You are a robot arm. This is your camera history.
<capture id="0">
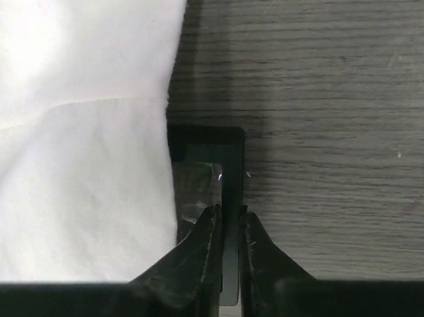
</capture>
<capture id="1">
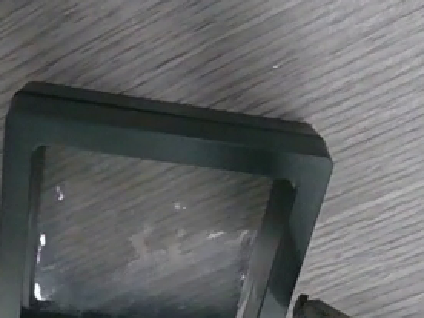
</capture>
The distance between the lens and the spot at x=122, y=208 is 167 mm.
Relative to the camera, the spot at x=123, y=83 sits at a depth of 155 mm.
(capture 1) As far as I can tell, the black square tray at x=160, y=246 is 172 mm from the camera.
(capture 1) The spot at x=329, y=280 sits 178 mm from the camera.
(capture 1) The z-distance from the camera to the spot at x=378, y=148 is 165 mm.
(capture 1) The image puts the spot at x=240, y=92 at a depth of 158 mm.
